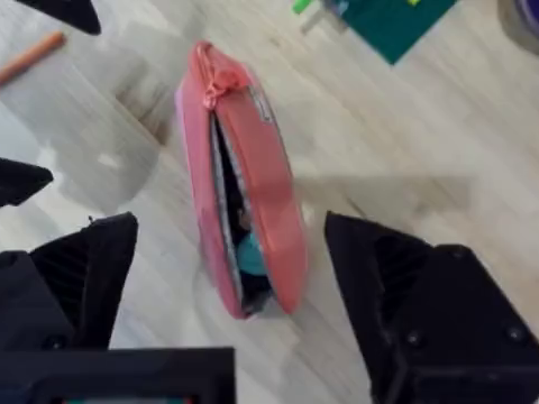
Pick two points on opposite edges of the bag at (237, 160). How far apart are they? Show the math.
Actual span ≈ 21.6 cm
Edge pixels: (215, 48), (265, 301)
Span in pixels = √((265 − 215)² + (301 − 48)²) = 258 px
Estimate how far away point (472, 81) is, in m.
0.36
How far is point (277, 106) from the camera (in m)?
0.39
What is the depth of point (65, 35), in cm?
42.0
